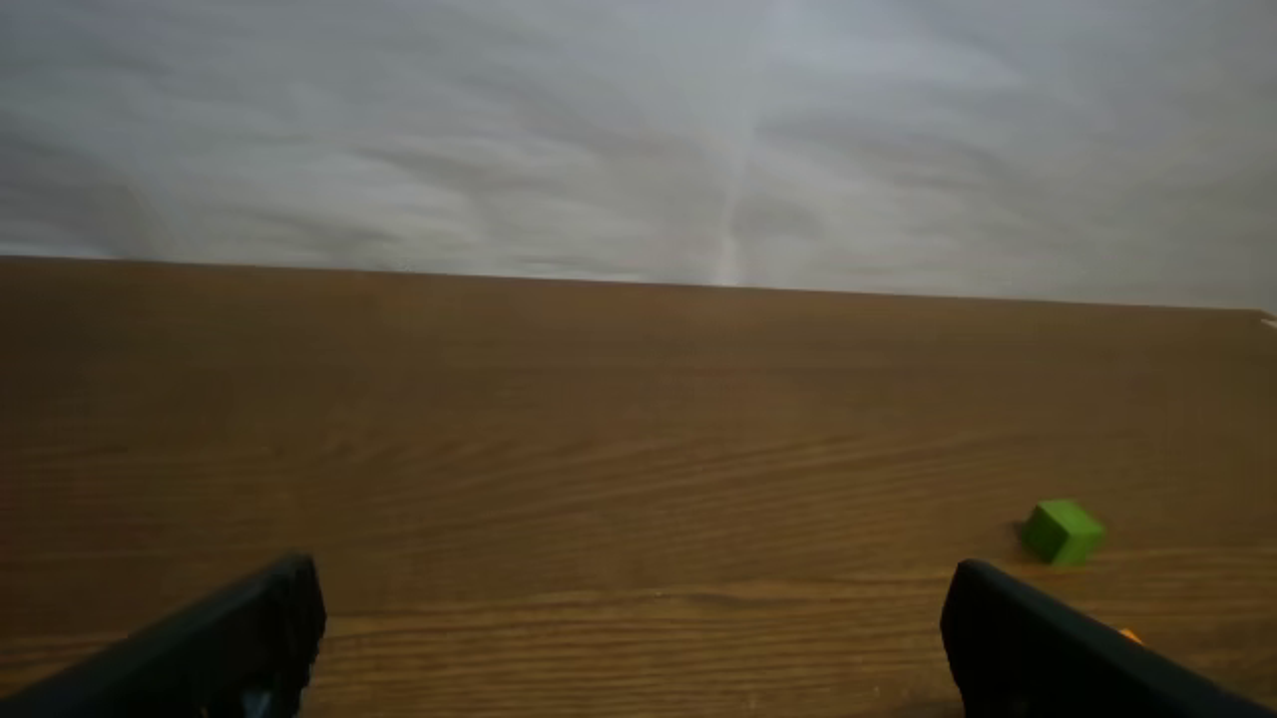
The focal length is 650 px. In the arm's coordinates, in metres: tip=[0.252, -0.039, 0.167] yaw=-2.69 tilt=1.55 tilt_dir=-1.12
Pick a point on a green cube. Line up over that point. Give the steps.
Green cube: at (1062, 537)
Where the gripper would land: below the image
Gap right in the image ≈ 0.263 m
Gap up in the image ≈ 0.227 m
Image right, in the arm's axes = (cos(yaw), sin(yaw)) = (cos(-2.69), sin(-2.69)) = (-0.900, -0.436)
Image up, in the arm's axes = (-sin(yaw), cos(yaw)) = (0.436, -0.900)
Move = gap right × image right + gap up × image up = 0.263 × (-0.900, -0.436) + 0.227 × (0.436, -0.900) = (-0.138, -0.319) m
New position = tip + move = (0.252, -0.039) + (-0.138, -0.319) = (0.114, -0.358) m
Distance to move = √((-0.138)² + (-0.319)²) = 0.348 m
Lined up before the move (within 0.02 m)? 0.348 ≥ 0.02, so no
